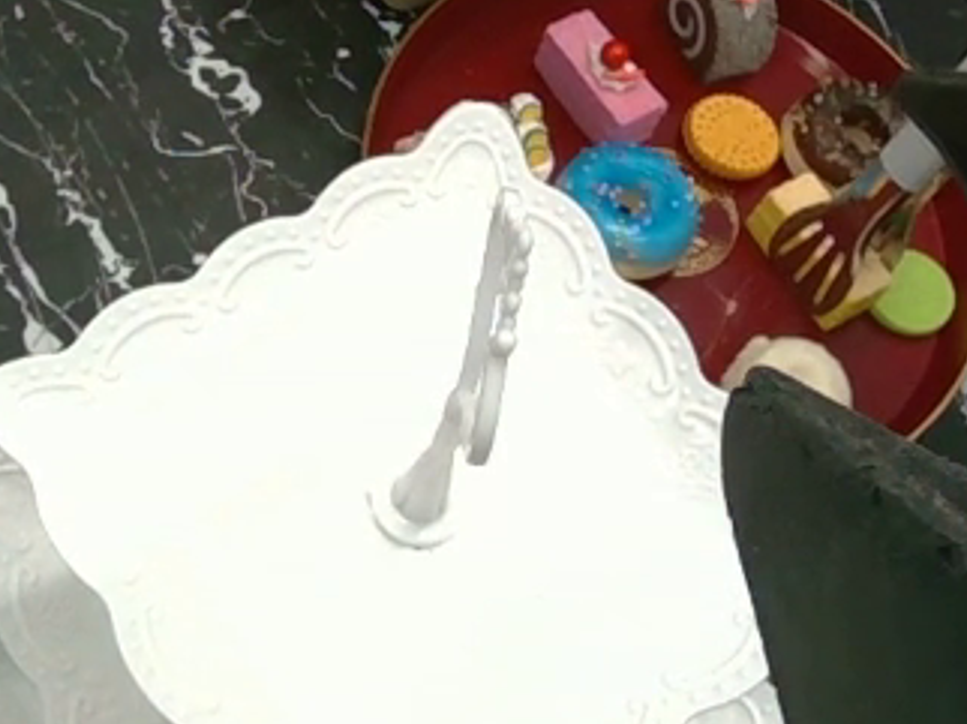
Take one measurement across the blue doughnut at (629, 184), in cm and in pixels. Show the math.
Physical size ≈ 6.4 cm
Opposite edges: (598, 145), (677, 258)
Size in the image = √((677 - 598)² + (258 - 145)²) = 138 px
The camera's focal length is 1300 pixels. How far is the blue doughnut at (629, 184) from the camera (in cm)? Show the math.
Distance from the camera = focal length · physical size / size in the image = 1300 · 6.4 / 138 = 60.3 cm
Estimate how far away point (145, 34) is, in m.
0.653
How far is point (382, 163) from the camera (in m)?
0.323
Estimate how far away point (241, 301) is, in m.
0.306
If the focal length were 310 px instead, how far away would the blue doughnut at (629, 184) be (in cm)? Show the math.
Distance from the camera = focal length · physical size / size in the image = 310 · 6.4 / 138 = 14.4 cm
